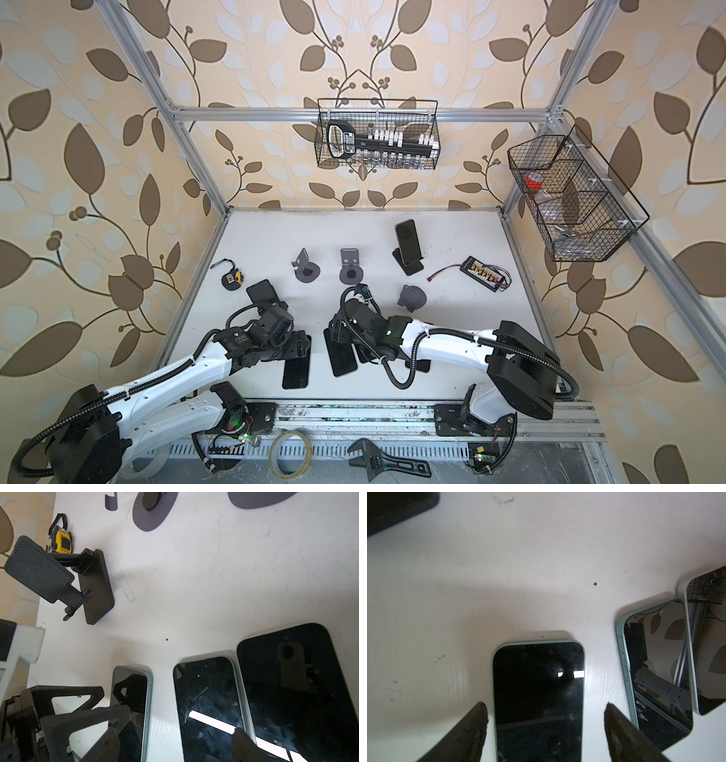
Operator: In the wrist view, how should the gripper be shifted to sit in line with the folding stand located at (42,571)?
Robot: Left: 17.6 centimetres; up: 5.8 centimetres
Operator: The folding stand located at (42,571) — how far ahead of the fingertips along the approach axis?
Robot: 18.6 centimetres
